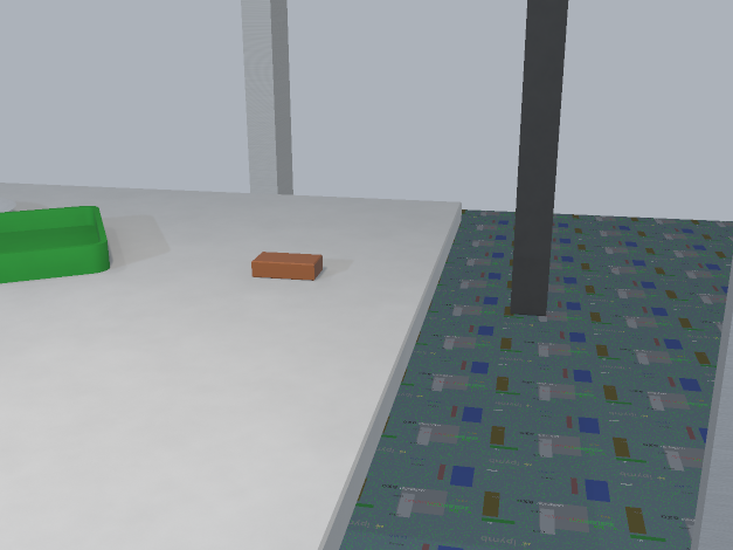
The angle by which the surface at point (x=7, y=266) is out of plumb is 0°.
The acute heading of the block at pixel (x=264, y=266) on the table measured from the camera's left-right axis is 11°.
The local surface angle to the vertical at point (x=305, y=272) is 0°.
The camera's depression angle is 18°.
